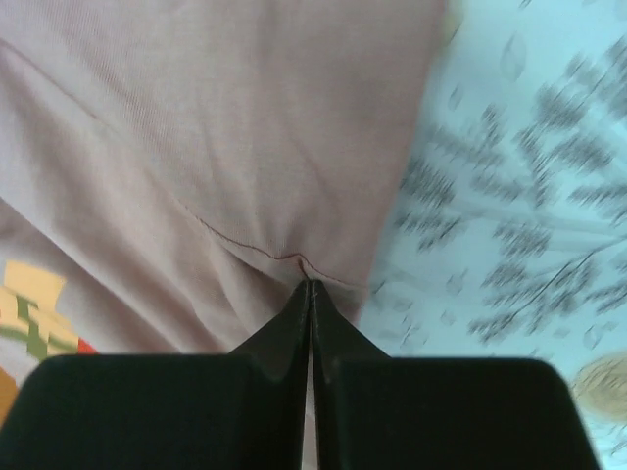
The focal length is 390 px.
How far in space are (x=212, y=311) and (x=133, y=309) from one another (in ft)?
0.115

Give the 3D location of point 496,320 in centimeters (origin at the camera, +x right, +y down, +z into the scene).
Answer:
(7.0, 3.1, 14.7)

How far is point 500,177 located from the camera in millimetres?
122

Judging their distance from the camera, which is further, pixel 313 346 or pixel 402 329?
pixel 402 329

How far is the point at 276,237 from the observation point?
13.6 centimetres

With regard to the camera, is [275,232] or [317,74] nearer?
[317,74]

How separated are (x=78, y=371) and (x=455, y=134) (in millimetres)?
115

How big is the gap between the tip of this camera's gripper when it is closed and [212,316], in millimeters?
42

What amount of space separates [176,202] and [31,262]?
71 millimetres

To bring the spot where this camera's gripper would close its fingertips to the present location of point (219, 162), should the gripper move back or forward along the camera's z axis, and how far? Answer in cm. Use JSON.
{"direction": "back", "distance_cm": 2.0}

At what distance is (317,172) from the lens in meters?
0.126

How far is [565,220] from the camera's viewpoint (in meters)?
0.125

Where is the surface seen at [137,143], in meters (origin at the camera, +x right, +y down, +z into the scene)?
(-0.060, -0.033, 0.130)

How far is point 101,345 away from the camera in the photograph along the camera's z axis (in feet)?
0.537

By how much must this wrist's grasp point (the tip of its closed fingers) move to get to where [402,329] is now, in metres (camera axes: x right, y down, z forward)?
(0.037, 0.017, 0.006)

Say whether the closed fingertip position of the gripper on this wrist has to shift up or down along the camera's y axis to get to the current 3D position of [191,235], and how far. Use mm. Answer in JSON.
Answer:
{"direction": "up", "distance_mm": 21}

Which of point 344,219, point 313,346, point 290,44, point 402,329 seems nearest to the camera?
point 313,346

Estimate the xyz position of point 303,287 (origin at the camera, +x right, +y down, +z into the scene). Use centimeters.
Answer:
(-0.4, 1.7, 13.4)

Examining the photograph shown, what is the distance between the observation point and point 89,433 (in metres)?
0.030

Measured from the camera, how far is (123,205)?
0.143 meters

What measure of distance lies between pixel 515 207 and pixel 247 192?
8.9 cm

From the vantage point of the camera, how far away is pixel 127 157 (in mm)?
135

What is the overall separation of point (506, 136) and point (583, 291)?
0.066m

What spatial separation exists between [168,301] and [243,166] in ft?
0.221

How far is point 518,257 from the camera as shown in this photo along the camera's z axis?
0.437 feet

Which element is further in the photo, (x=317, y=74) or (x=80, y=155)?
(x=80, y=155)

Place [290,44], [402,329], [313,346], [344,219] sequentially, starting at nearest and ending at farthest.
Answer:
[313,346], [290,44], [344,219], [402,329]
